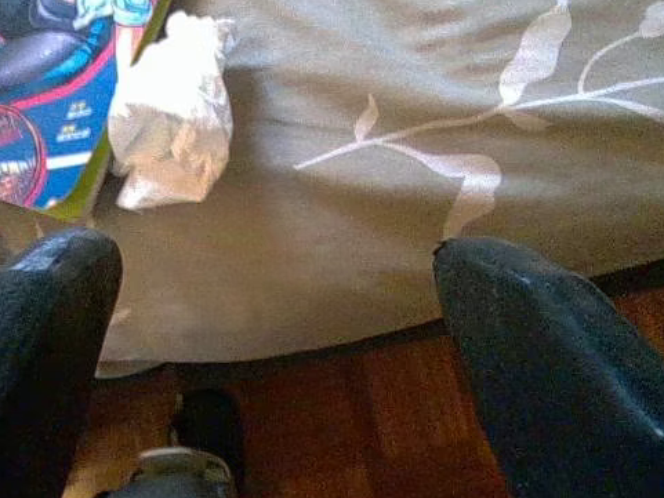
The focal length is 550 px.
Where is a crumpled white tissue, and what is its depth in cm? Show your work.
Location: (171, 111)
Edge pixels: (111, 111), (231, 111)
Span in the image = 231 − 111 = 120 px
True span ≈ 4.1 cm
Distance from the camera = focal length × true span / span in the image = 550 × 4.1 / 120 = 18.8 cm
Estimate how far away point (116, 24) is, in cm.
21.5
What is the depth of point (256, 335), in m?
0.251
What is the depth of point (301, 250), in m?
0.228
